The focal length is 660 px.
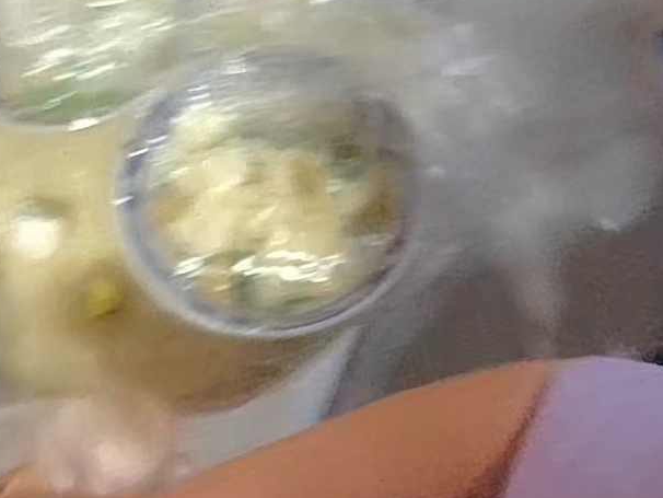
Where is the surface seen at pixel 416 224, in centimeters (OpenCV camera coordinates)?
(18.6, -5.7, 152.1)

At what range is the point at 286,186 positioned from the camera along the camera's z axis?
469 mm

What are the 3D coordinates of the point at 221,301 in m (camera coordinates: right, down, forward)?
(-0.079, 0.037, 0.472)

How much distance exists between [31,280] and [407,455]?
0.324 m

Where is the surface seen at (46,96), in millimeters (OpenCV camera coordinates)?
(-217, -115, 480)

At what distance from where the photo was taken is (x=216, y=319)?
470 millimetres

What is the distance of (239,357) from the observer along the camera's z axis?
1.552 feet

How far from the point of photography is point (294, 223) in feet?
1.560

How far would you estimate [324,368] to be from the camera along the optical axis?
0.513m

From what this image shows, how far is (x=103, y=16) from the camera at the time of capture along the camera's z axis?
0.462 metres

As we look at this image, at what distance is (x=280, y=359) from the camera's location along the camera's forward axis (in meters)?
0.481

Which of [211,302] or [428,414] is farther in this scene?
[211,302]

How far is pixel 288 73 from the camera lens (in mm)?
467

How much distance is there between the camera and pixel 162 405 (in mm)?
454

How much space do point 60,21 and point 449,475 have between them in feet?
1.295

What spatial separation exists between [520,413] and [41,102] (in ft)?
1.293

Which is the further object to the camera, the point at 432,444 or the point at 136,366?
the point at 136,366

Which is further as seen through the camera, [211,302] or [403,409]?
[211,302]

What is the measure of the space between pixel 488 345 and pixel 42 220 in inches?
47.23

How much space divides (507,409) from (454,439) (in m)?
0.028

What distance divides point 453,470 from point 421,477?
0.015 meters
